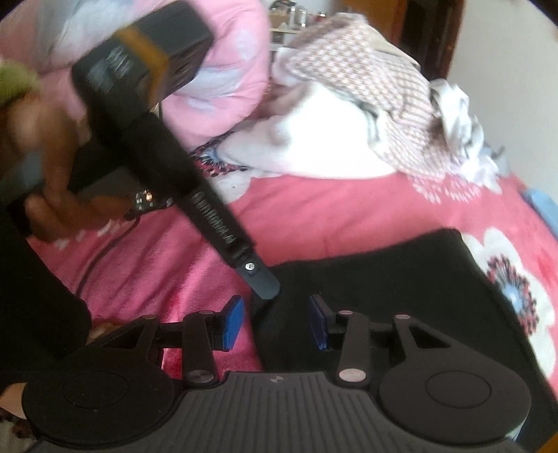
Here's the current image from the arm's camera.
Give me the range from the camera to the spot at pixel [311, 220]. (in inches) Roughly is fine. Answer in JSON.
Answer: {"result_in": 11}
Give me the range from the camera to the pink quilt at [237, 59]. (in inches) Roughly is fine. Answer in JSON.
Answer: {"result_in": 10}
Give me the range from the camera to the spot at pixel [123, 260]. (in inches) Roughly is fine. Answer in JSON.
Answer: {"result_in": 9}
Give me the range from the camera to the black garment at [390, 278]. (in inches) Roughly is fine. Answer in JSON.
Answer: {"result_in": 9}
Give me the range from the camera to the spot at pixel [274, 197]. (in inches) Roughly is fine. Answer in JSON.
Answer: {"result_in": 12}
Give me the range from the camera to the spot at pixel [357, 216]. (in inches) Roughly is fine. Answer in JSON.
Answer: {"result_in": 12}
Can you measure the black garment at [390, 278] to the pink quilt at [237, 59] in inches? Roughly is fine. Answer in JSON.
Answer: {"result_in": 11}
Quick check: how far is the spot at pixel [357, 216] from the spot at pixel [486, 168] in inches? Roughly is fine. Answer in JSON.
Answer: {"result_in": 15}
